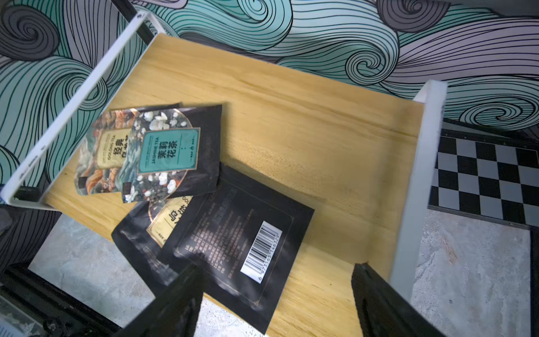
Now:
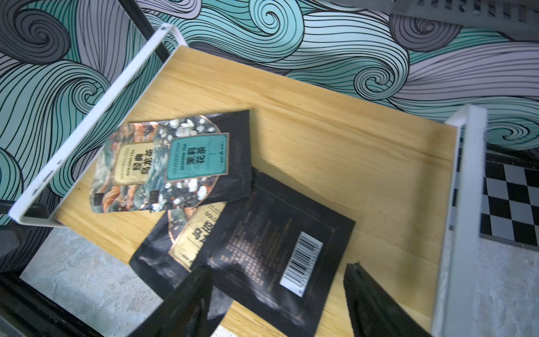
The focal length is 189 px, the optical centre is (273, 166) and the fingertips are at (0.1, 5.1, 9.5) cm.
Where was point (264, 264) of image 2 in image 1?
[225, 253]
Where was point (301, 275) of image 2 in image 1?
[261, 262]
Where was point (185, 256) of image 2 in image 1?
[160, 235]
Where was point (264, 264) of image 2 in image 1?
[225, 253]
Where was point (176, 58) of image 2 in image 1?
[155, 46]
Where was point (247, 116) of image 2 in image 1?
[219, 111]
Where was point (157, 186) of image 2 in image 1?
[129, 178]
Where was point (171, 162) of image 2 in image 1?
[143, 155]
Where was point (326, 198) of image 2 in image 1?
[289, 186]
